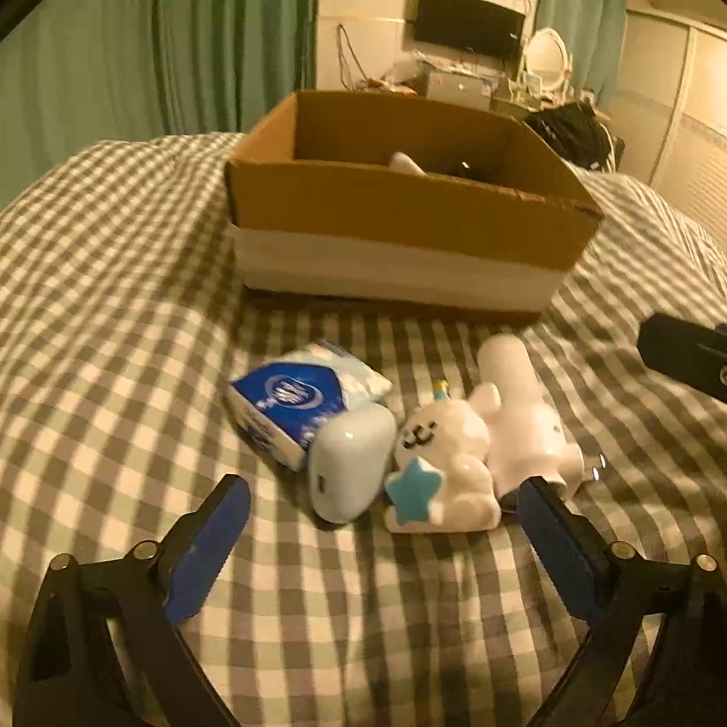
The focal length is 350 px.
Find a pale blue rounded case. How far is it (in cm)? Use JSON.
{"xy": [345, 464], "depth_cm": 12.9}
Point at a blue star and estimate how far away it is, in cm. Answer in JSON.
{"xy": [414, 492], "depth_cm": 12.7}
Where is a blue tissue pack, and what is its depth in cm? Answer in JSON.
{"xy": [296, 397], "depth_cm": 15.1}
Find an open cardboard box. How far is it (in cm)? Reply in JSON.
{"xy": [407, 212], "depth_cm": 15.7}
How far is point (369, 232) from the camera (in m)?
0.17
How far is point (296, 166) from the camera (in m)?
0.13
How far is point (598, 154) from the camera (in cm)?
94.8
